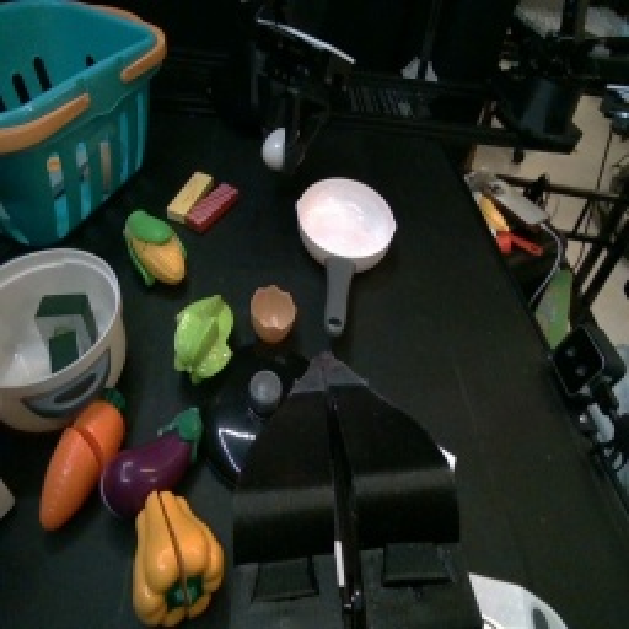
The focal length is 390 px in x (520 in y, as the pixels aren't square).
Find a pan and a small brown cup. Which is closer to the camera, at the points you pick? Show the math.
Pan: pixel (342, 222), depth ≈ 48.3 cm
Small brown cup: pixel (271, 313), depth ≈ 36.4 cm
Compare the depths: 36.4 < 48.3
Answer: small brown cup
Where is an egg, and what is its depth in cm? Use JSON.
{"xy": [281, 148], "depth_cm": 43.5}
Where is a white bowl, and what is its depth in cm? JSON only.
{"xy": [18, 399], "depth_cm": 25.7}
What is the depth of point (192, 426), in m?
0.284
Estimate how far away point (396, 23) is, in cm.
79.7
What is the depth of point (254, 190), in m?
0.515
